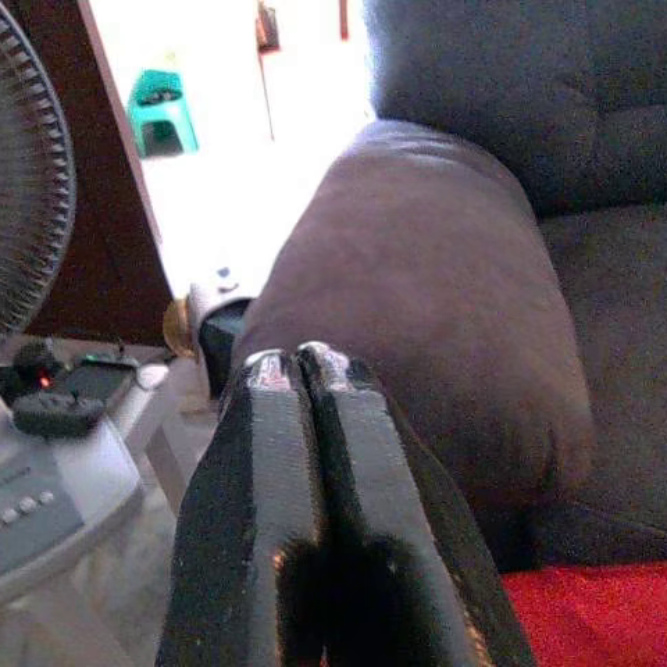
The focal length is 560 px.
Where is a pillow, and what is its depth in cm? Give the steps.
Location: (414, 267)
Edge pixels: (301, 222), (587, 393)
Size in pixels = √((587 - 301)² + (393 - 222)²) = 333 px
Real size ≈ 28.4 cm
Depth = focal length × real size / size in pixels = 560 × 28.4 / 333 = 47.8 cm
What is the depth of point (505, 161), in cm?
73.6
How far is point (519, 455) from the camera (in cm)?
36.1
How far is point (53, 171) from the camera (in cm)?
42.4
